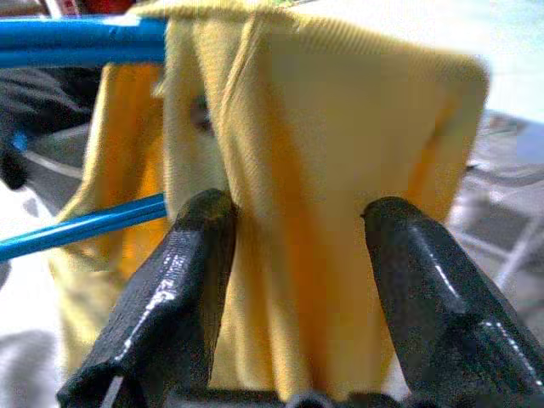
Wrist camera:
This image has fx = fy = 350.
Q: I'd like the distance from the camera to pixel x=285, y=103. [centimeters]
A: Its depth is about 8.1 cm.
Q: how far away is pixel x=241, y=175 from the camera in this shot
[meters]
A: It's roughly 0.090 m from the lens.
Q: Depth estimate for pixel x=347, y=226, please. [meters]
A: 0.100 m or so.
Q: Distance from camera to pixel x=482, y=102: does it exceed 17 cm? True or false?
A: False
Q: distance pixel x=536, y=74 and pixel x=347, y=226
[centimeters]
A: Somewhere around 42.4 cm.
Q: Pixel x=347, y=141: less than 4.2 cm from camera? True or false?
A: False
